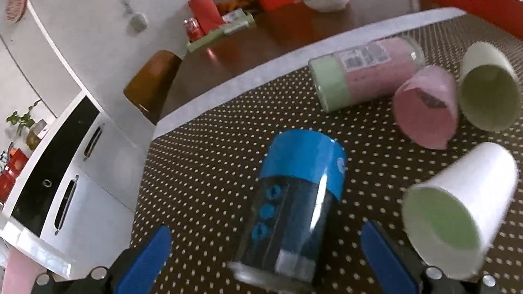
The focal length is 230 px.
Would someone who claims the white paper cup at (445, 240) lies right of the image centre be mistaken?
Answer: no
Where would you grab the white paper cup at (445, 240), its right or left side, to pull it out toward the nearest side edge of the image?
Answer: right
